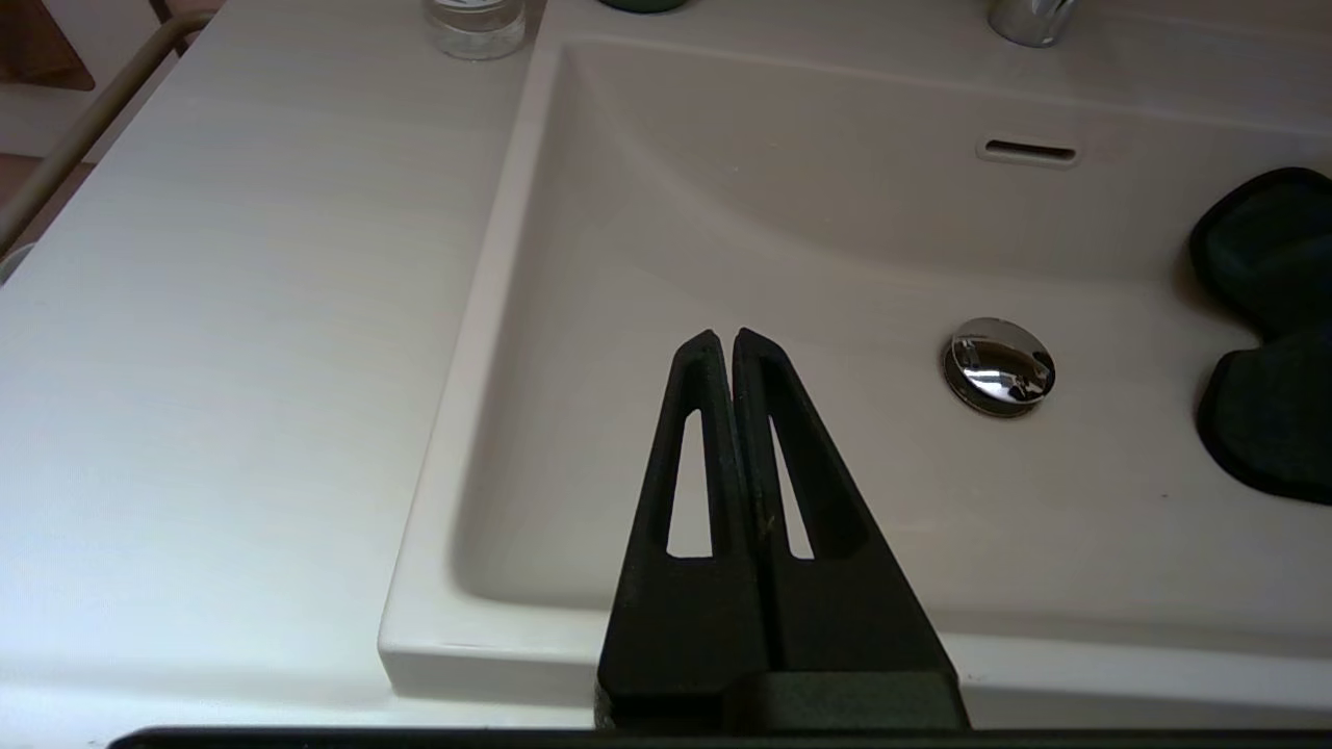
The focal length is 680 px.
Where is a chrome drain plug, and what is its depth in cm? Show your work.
Position in the image: (996, 357)
Edge pixels: (951, 337), (1043, 398)
Size in pixels = sqrt((1043 - 951)^2 + (398 - 337)^2) = 110 px
Real size ≈ 6.6 cm
Distance from the camera = focal length * real size / size in pixels = 680 * 6.6 / 110 = 40.8 cm
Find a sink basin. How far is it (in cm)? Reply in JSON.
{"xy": [844, 196], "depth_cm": 44.2}
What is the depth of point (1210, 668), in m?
0.231
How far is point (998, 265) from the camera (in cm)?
46.9
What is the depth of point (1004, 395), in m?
0.419
